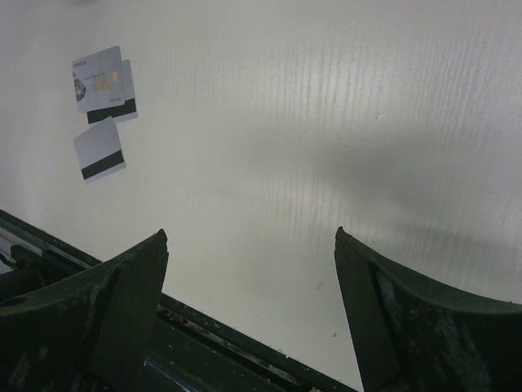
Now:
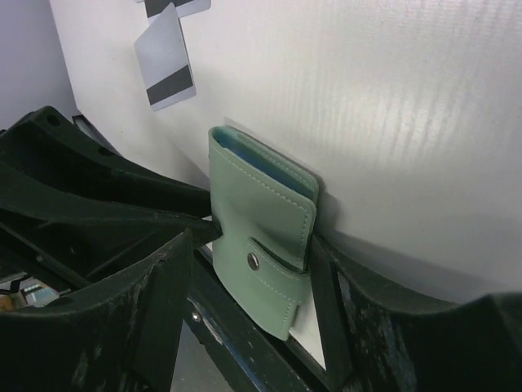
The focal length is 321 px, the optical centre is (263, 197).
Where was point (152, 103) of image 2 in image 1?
[85, 178]
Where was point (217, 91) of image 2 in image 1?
[142, 163]
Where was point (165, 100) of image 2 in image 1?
[98, 174]
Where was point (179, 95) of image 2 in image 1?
[111, 169]
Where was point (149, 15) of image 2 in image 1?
[90, 122]
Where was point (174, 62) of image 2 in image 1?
[109, 149]
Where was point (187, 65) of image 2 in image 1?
[119, 150]
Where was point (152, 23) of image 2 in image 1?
[91, 127]
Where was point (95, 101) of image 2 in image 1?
[13, 187]
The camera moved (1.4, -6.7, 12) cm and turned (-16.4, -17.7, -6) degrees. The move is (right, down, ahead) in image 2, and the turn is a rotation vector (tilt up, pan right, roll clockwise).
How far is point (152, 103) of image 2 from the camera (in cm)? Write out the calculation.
Match in image 1: (85, 178)
Lens distortion: small
Corrected for the turn = (85, 178) rotated by (16.4, 17.7, 6) degrees = (200, 76)
Parallax in x = 200 − 152 = 48 px
Pixels from centre = 200 − 263 = -63 px
Depth = (focal length × move right − pixels from centre × move ahead) / parallax = (321 × 1.4 − (-63) × 12) / 48 = (449.4 − (-756)) / 48 = 1205.4 / 48 = 25.1 cm
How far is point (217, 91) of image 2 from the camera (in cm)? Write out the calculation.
Match in image 1: (142, 163)
Lens distortion: small
Corrected for the turn = (142, 163) rotated by (16.4, 17.7, 6) degrees = (251, 62)
Parallax in x = 251 − 217 = 34 px
Pixels from centre = 251 − 263 = -12 px
Depth = (focal length × move right − pixels from centre × move ahead) / parallax = (321 × 1.4 − (-12) × 12) / 34 = (449.4 − (-144)) / 34 = 593.4 / 34 = 17.5 cm
